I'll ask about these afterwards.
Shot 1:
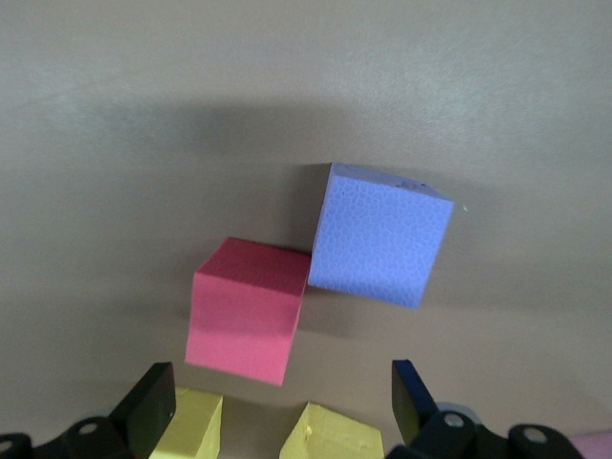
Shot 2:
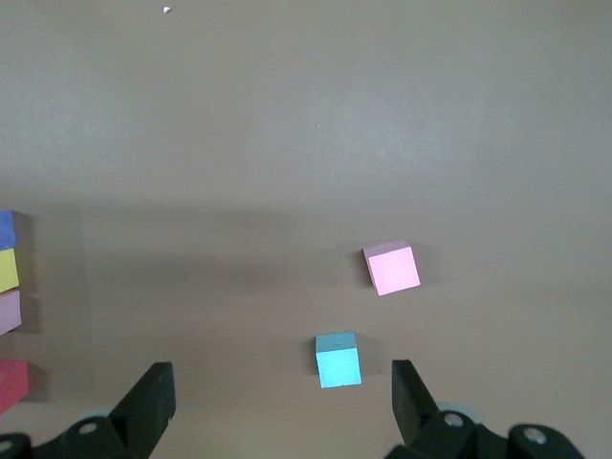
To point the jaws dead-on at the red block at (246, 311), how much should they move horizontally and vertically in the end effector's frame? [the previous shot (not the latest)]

Left 22mm / up 12mm

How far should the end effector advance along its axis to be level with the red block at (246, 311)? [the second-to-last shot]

Approximately 40mm

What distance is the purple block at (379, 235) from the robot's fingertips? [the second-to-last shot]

Approximately 76mm

